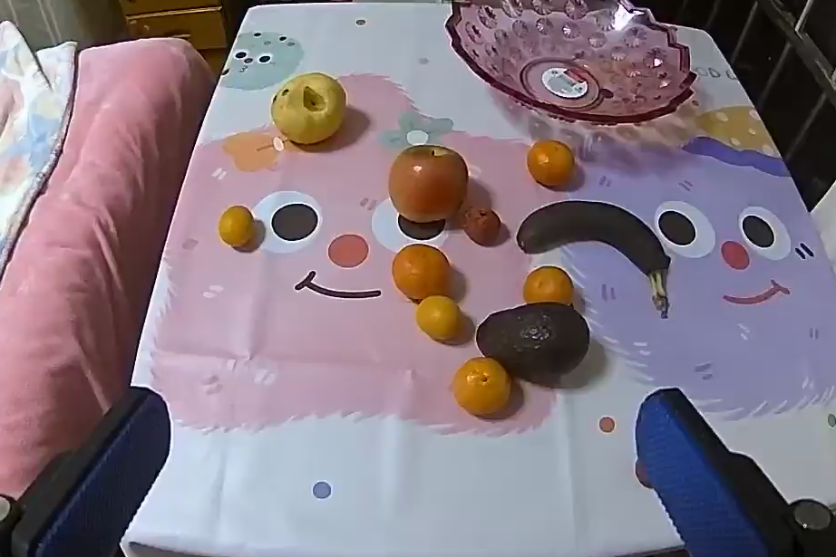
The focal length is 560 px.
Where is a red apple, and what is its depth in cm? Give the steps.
Position in the image: (426, 184)
Endpoints: (388, 182), (466, 182)
Size in the image = 466 - 388 = 78 px
Actual size ~ 6.4 cm
Distance from the camera = focal length * actual size / size in the image = 560 * 6.4 / 78 = 45.9 cm
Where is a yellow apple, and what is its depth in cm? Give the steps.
Position in the image: (308, 108)
Endpoints: (271, 118), (345, 102)
Size in the image = sqrt((345 - 271)**2 + (118 - 102)**2) = 76 px
Actual size ~ 7.2 cm
Distance from the camera = focal length * actual size / size in the image = 560 * 7.2 / 76 = 53.1 cm
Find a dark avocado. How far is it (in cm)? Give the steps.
Position in the image: (532, 340)
Endpoints: (476, 342), (589, 342)
Size in the image = 589 - 476 = 113 px
Actual size ~ 8.2 cm
Distance from the camera = focal length * actual size / size in the image = 560 * 8.2 / 113 = 40.6 cm
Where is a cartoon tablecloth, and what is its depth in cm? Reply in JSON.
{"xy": [400, 481], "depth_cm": 35.9}
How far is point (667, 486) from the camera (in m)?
0.090
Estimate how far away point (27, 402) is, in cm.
51.2
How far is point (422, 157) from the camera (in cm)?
45.8
